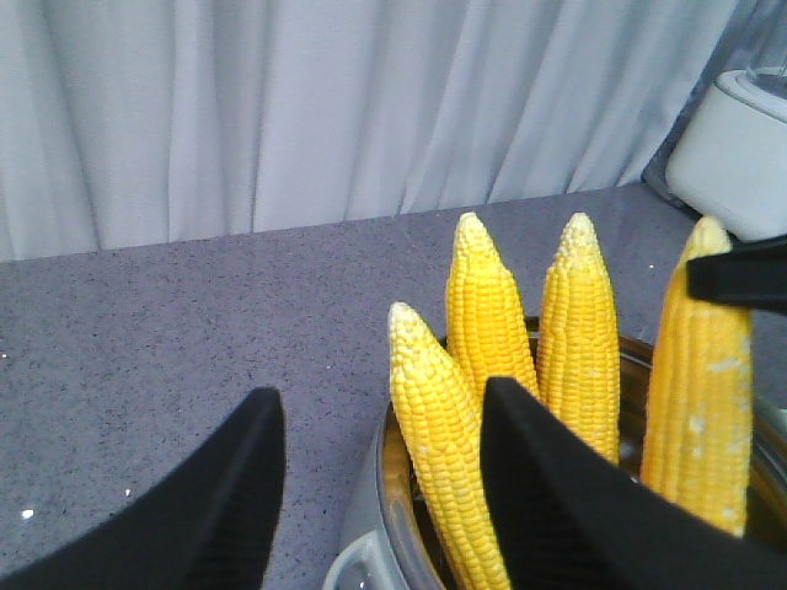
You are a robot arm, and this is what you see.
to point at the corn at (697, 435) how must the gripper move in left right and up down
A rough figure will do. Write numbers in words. right eleven centimetres, then down six centimetres
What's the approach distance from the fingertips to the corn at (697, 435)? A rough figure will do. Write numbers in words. seven centimetres
